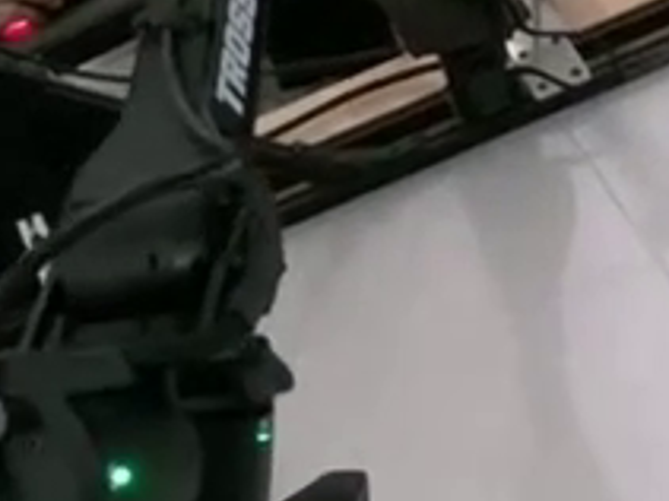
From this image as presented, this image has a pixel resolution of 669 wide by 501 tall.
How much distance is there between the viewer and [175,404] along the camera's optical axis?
360mm

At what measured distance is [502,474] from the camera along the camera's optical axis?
0.66 m

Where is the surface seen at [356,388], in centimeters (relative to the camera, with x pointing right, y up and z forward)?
(1.9, -10.5, 77.7)

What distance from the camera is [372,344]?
31.73 inches

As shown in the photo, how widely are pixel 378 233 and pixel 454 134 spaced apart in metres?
0.11

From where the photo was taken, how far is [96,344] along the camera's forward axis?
38.6cm

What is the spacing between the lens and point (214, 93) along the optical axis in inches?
17.05

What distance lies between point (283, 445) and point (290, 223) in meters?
0.26

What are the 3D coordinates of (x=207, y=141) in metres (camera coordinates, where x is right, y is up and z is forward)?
(-0.047, 0.042, 0.418)

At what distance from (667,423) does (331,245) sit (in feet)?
1.23

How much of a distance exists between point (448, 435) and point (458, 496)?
5.4cm

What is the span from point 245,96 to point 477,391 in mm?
356

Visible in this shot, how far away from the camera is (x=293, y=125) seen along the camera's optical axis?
1028 millimetres

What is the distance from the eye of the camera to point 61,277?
40.7 centimetres

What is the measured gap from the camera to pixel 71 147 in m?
0.89

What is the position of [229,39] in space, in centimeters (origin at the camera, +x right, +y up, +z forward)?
(-4.1, 8.6, 44.6)

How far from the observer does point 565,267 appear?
2.566 feet

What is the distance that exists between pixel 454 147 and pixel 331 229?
0.13m
